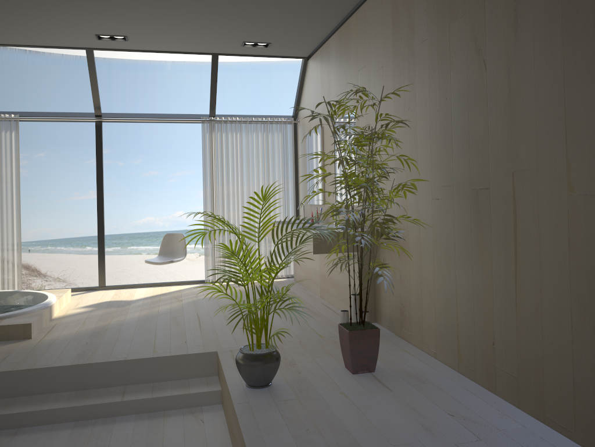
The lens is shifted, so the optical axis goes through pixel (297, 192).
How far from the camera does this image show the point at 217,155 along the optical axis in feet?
21.3

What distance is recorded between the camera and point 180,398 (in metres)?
3.29

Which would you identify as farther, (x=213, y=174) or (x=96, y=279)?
(x=96, y=279)

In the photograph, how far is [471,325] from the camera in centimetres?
293

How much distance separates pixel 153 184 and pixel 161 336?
505 inches

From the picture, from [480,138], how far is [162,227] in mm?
14616

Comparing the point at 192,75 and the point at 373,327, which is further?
the point at 192,75

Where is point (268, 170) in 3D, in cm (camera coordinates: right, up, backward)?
(-37, 28, -665)

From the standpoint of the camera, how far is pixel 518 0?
2.48 meters

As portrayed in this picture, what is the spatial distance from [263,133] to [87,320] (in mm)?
3113

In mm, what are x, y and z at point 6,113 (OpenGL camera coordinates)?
(-3424, 931, -6043)

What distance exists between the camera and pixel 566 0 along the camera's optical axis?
218 cm

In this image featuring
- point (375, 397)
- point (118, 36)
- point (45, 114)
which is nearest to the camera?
point (375, 397)

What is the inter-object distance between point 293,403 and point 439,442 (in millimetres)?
779

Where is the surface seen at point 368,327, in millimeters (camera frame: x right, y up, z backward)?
(430, -821, -3136)

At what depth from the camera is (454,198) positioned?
308 centimetres

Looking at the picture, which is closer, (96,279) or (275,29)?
(275,29)

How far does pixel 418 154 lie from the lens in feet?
11.5

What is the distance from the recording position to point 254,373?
111 inches

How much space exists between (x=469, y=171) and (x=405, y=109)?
3.06 ft

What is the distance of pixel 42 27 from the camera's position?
16.2 feet

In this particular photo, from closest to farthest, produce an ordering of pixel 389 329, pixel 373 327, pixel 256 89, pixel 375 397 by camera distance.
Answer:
pixel 375 397 < pixel 373 327 < pixel 389 329 < pixel 256 89

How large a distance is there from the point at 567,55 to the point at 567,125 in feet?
0.97
